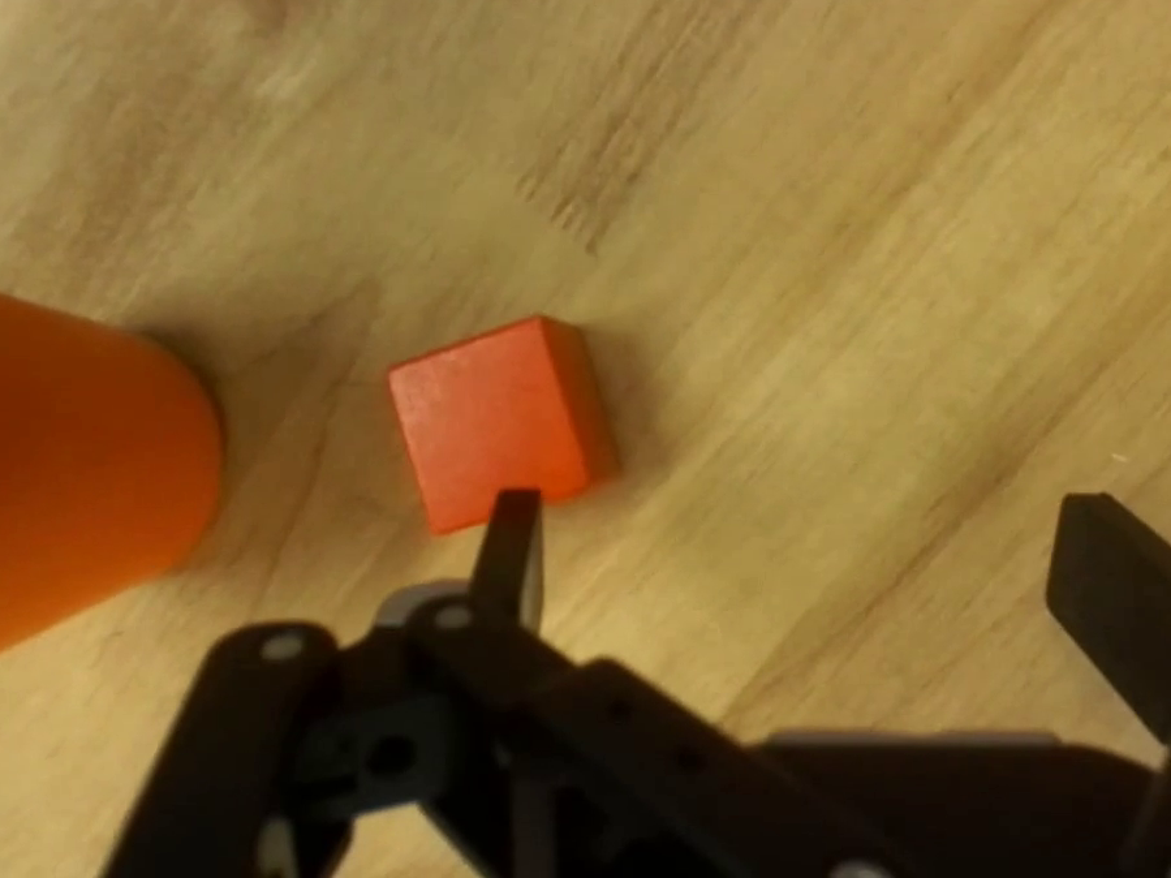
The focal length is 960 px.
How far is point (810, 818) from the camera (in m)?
0.075
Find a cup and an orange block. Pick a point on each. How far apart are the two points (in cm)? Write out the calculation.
Cup: at (3, 430), depth: about 14.0 cm
Orange block: at (494, 397), depth: about 16.8 cm
Offset across the image: about 6.8 cm
Depth offset = 16.8 - 14.0 = 2.8 cm
Distance = sqrt(offset across the image^2 + depth offset^2) = sqrt(6.8^2 + 2.8^2) = 7.4 cm
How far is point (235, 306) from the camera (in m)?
0.211
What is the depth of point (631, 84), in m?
0.193
